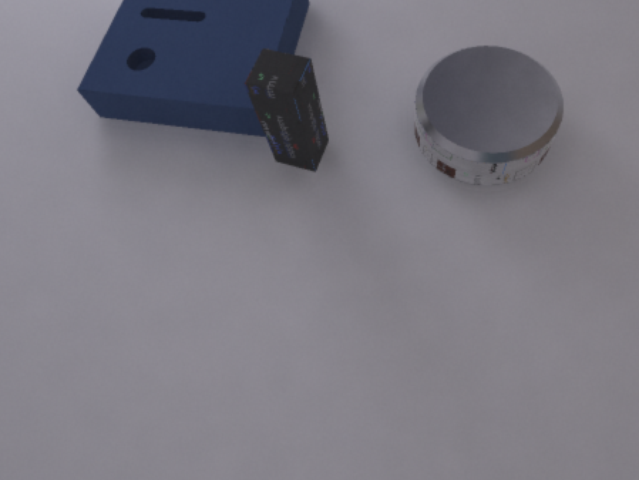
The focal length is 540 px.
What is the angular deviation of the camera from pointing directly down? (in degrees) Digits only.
24
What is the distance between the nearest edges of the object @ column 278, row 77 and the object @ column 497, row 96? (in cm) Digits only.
5.6
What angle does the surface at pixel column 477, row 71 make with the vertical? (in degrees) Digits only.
90
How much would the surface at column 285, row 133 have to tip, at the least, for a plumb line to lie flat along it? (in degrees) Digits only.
0
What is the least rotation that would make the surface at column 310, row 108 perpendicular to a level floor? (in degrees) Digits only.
0
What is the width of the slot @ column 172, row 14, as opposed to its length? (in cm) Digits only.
0.9
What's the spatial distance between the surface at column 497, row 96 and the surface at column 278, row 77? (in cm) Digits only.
12.9
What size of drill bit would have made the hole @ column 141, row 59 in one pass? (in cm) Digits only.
2.0
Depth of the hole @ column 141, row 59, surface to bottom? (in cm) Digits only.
1.2
